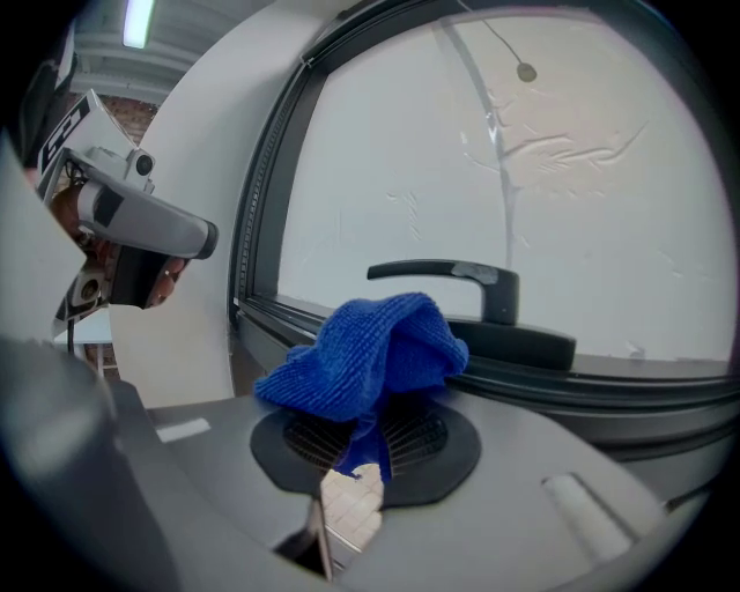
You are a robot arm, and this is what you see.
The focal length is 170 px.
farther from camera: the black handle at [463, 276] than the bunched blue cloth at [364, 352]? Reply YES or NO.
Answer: YES.
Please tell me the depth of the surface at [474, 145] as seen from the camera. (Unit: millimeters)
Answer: Approx. 143 millimetres.
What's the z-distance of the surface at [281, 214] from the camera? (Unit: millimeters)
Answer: Approx. 344 millimetres.
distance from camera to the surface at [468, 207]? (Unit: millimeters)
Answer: Approx. 153 millimetres.
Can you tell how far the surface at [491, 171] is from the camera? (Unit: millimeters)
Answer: Approx. 136 millimetres.
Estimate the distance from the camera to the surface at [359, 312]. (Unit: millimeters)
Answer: Approx. 75 millimetres.
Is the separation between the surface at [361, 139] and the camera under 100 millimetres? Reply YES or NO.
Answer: NO.
